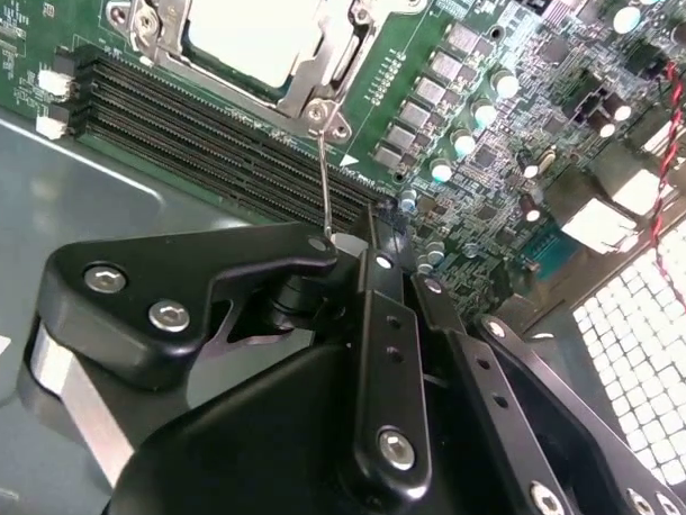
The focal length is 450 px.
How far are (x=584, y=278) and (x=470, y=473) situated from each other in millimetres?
139

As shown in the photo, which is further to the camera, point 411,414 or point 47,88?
point 47,88

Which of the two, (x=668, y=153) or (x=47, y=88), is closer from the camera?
(x=668, y=153)

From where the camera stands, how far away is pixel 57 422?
3.09 inches

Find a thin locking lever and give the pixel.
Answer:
[324,173]

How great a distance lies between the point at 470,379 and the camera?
0.088 metres

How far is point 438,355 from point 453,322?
0.017 metres

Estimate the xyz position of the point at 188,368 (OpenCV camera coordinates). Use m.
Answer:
(-0.026, 0.018, 0.074)

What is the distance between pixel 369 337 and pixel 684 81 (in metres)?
0.155

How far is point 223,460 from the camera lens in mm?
59

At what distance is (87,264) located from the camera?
75 mm

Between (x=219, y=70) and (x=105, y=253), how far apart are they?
11.5 cm

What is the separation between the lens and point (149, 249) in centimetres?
8.6

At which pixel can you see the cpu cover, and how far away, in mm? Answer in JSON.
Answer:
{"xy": [340, 43], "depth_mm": 160}

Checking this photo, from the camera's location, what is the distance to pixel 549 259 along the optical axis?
0.204 meters

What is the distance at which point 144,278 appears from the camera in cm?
7.8

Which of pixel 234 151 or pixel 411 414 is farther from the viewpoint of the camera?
pixel 234 151

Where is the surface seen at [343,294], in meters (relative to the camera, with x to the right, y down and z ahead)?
(0.000, 0.009, 0.115)

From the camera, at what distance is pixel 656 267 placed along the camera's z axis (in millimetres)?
157
